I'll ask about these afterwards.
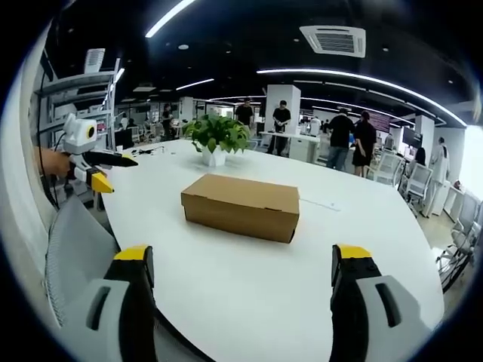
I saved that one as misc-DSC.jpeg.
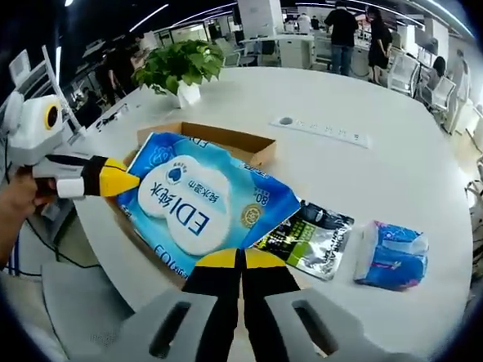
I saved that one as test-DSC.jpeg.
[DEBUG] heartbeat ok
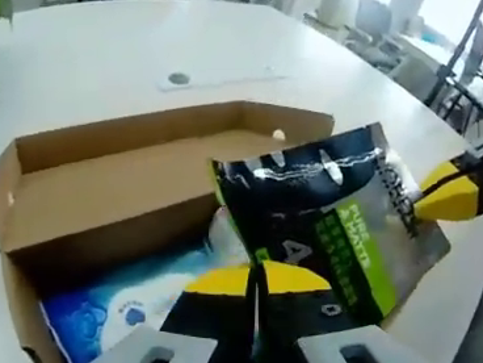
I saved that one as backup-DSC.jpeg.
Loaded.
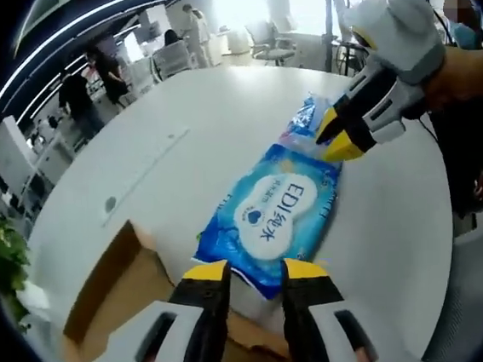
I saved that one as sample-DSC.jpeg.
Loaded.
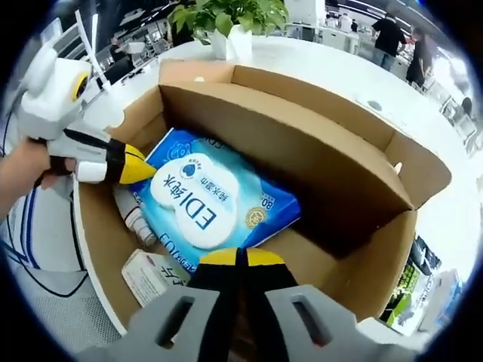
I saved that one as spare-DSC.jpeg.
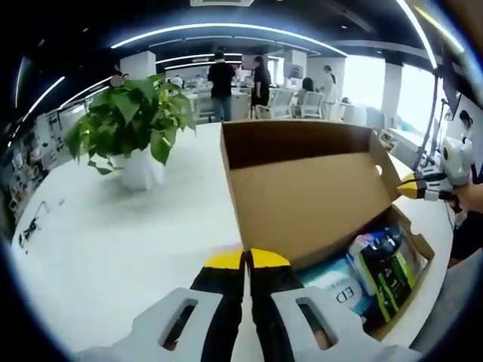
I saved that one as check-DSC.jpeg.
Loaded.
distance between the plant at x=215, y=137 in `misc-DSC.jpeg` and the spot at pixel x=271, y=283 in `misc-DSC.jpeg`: 73 cm
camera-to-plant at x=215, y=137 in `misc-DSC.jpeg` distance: 81 cm
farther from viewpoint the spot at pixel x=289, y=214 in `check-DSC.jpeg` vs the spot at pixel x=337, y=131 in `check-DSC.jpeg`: The spot at pixel x=337, y=131 in `check-DSC.jpeg`
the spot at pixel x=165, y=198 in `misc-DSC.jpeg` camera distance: 54 cm
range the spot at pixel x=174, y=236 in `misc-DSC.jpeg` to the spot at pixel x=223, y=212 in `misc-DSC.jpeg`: 14 cm
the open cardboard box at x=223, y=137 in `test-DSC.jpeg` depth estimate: 42 cm
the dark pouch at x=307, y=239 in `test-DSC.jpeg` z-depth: 26 cm
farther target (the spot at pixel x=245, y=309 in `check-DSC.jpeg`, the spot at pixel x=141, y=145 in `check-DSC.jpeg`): The spot at pixel x=141, y=145 in `check-DSC.jpeg`
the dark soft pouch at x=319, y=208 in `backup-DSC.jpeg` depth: 15 cm
